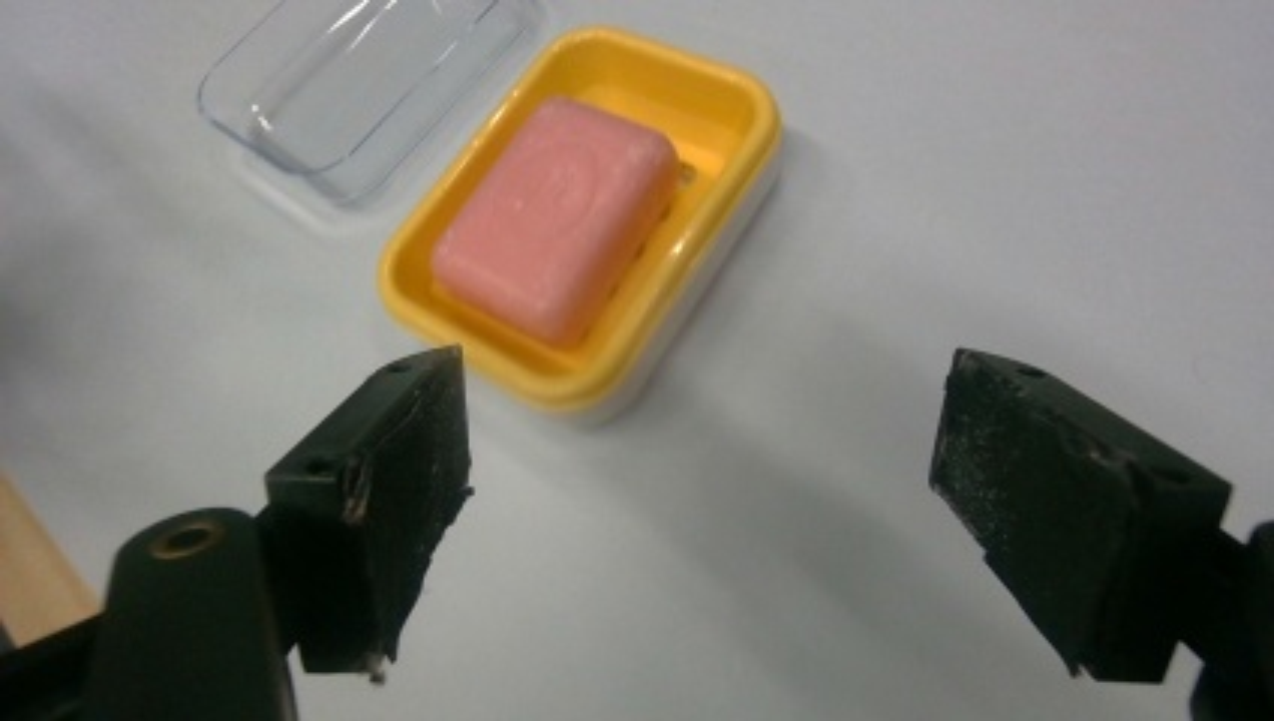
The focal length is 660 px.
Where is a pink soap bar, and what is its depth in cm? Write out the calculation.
Position in the image: (560, 217)
Edges: (495, 313), (623, 117)
Apparent size = √((623 − 495)² + (313 − 117)²) = 234 px
Real size ≈ 7.7 cm
Depth = focal length × real size ÷ apparent size = 660 × 7.7 ÷ 234 = 21.7 cm
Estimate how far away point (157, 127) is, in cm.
31.4
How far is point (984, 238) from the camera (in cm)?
21.9
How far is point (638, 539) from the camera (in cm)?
20.3
